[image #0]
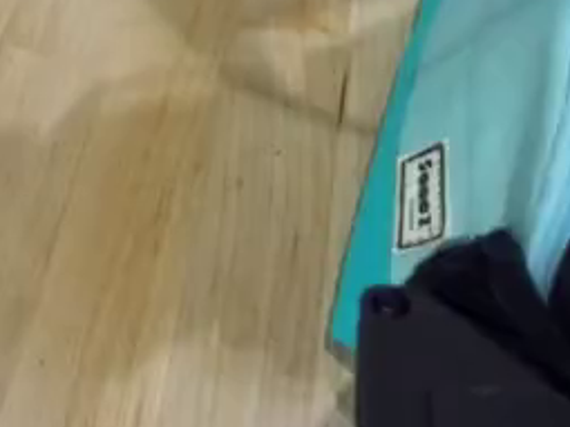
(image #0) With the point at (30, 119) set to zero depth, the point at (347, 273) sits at -4.8 cm.
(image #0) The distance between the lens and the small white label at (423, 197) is 23.9 cm.
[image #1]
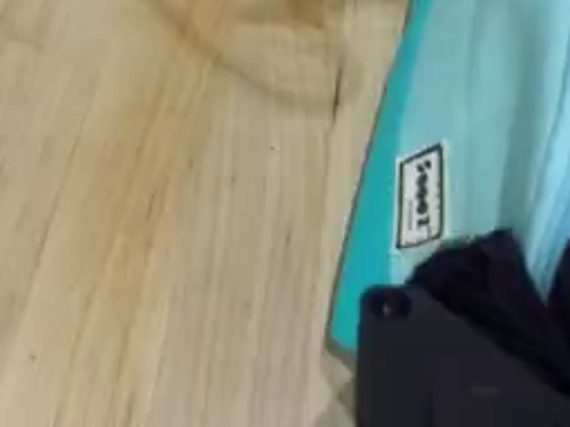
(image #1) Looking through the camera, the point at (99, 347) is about 26.0 cm away.
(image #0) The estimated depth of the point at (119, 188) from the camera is 29.5 cm.
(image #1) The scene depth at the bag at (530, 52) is 22.4 cm.
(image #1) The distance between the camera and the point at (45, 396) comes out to 25.0 cm.
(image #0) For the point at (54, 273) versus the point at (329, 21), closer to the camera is the point at (54, 273).
